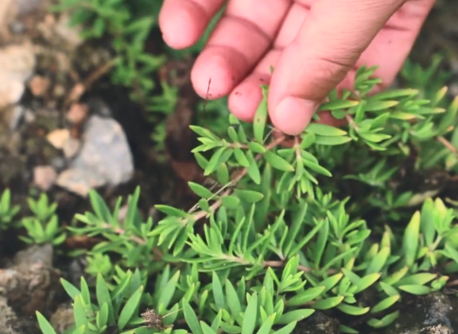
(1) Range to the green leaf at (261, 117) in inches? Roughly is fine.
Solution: 11
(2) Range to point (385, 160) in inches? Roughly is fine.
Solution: 12
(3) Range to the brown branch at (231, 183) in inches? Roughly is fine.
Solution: 10
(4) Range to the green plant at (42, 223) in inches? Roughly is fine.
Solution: 12
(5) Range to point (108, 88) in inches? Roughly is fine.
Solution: 14
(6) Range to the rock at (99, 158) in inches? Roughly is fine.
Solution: 13
